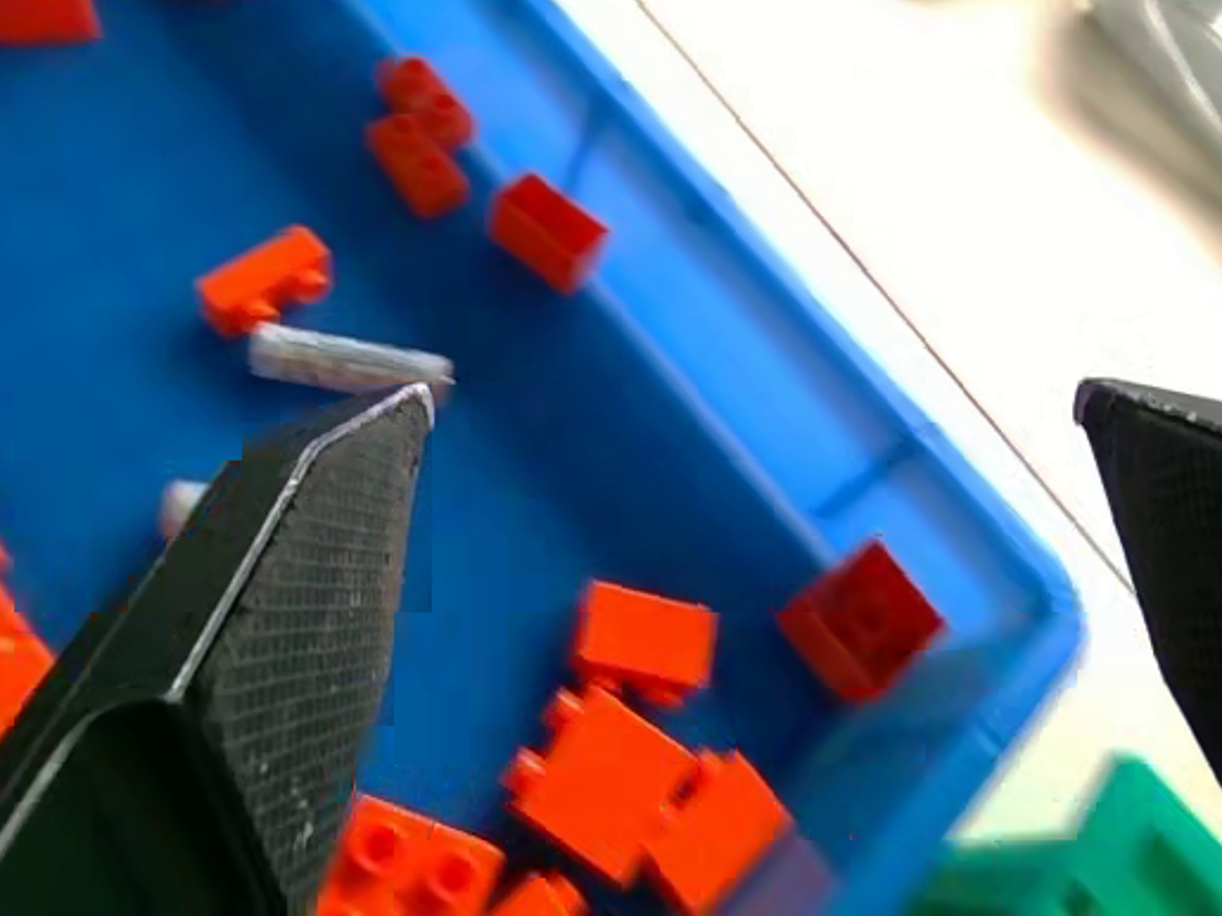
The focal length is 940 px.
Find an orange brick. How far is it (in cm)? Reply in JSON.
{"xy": [641, 641], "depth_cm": 21.1}
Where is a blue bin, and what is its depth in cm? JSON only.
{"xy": [679, 430], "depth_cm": 26.0}
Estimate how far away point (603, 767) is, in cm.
19.4
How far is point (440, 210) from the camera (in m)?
0.268
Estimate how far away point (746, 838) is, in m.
0.195
